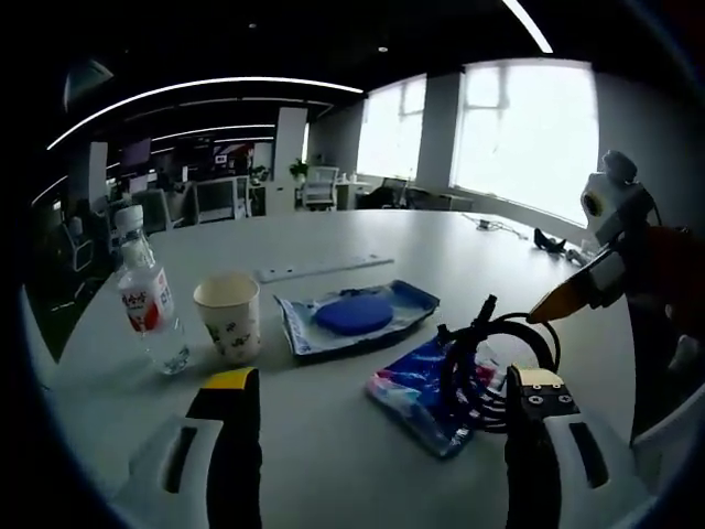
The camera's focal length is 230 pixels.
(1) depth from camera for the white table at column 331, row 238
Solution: 638 mm
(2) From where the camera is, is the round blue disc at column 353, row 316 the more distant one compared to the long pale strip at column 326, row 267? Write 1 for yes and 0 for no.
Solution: 0
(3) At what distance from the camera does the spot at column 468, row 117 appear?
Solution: 2187 mm
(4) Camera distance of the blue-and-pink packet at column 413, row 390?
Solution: 193 mm
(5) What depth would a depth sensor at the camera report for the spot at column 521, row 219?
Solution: 1926 mm
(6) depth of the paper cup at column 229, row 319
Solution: 180 mm
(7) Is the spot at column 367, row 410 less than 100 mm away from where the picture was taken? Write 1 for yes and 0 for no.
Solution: 0
